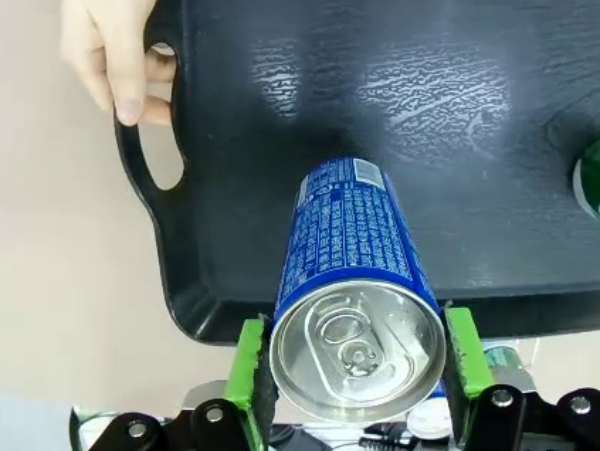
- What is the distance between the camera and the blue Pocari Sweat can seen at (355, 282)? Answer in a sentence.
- The blue Pocari Sweat can seen at (355, 282) has a depth from the camera of 5.5 in.
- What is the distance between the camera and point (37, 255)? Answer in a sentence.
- Point (37, 255) has a depth from the camera of 21.7 in.
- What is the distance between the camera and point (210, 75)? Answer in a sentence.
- Point (210, 75) has a depth from the camera of 11.6 in.
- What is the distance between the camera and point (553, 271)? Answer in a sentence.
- Point (553, 271) has a depth from the camera of 12.9 in.
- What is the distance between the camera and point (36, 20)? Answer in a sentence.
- Point (36, 20) has a depth from the camera of 17.6 in.
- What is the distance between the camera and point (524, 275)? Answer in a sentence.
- Point (524, 275) has a depth from the camera of 13.0 in.
